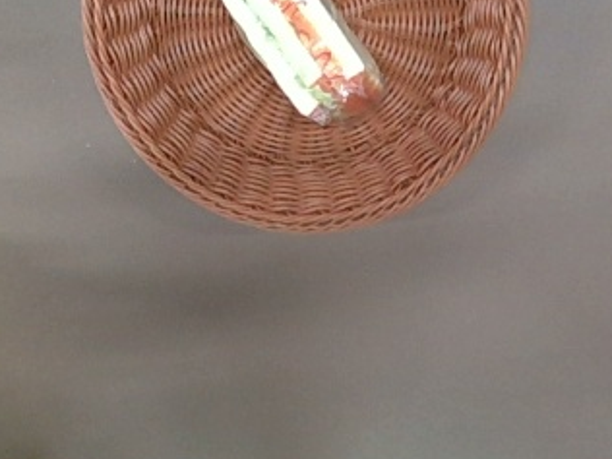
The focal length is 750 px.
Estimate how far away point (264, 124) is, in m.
0.561
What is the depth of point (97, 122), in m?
0.567
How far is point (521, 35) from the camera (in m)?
0.496
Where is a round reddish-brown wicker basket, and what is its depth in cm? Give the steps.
Position in the image: (177, 138)
Endpoints: (82, 0), (527, 0)
Apparent span = 527 - 82 = 445 px
Actual span: about 29.0 cm
Distance = focal length * actual span / apparent span = 750 * 29.0 / 445 = 48.9 cm
